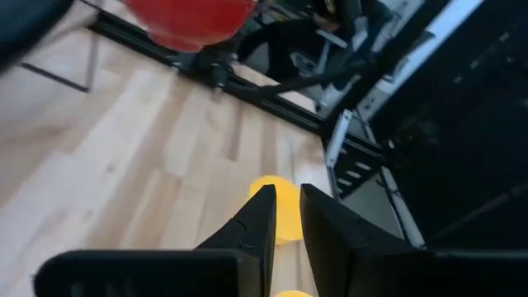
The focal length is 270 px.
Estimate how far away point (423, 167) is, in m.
2.329
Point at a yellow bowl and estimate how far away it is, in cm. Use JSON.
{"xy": [289, 233], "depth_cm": 44.1}
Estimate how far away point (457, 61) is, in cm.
238.2
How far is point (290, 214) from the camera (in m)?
0.485
